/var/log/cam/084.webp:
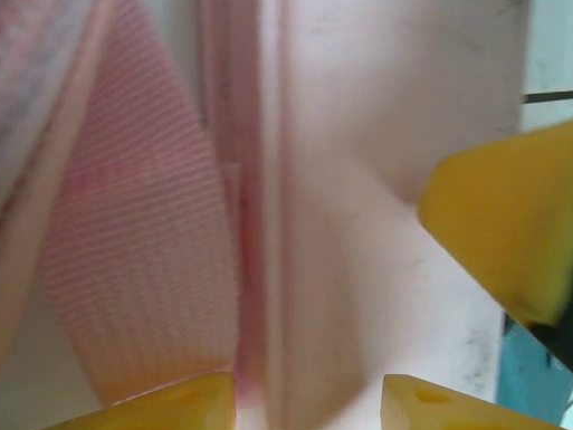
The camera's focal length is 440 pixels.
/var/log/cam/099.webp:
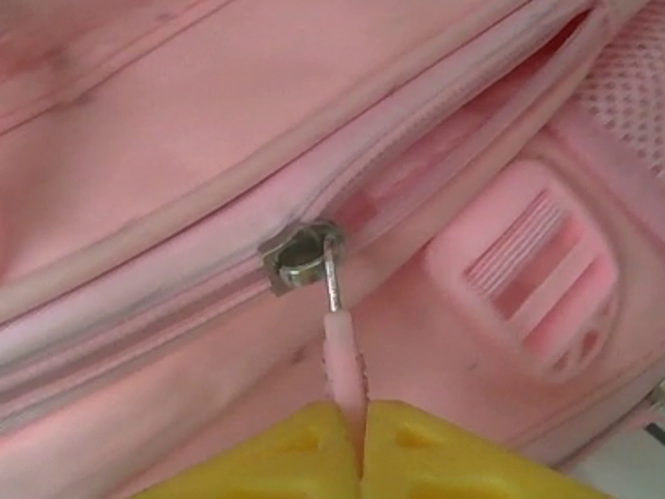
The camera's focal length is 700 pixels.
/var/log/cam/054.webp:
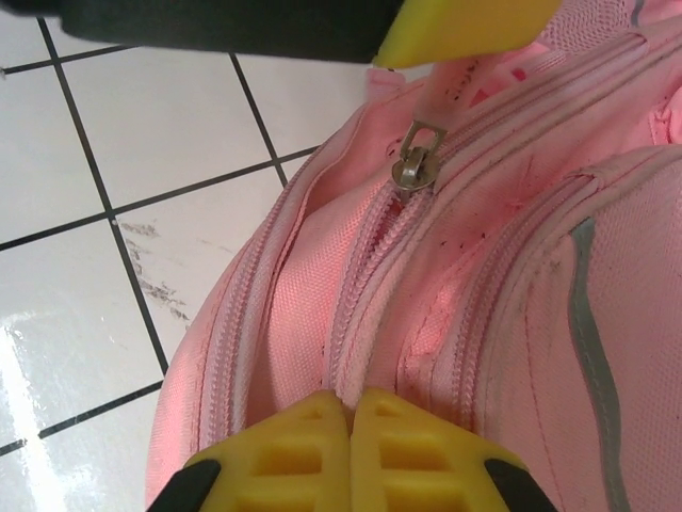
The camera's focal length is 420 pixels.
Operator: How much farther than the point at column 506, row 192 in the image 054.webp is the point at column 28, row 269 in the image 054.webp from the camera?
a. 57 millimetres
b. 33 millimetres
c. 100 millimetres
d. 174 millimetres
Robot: c. 100 millimetres
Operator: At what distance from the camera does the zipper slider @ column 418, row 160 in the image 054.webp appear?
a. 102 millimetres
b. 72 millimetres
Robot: a. 102 millimetres
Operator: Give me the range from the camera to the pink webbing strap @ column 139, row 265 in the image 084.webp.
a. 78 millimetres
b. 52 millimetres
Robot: a. 78 millimetres
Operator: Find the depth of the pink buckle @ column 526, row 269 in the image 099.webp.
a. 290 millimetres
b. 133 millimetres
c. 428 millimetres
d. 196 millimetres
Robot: b. 133 millimetres
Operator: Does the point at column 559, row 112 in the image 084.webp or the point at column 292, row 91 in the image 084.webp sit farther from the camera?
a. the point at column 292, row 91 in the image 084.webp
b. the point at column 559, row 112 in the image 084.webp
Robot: b. the point at column 559, row 112 in the image 084.webp
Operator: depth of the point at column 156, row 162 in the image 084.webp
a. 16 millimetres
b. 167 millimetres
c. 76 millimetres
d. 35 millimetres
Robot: c. 76 millimetres
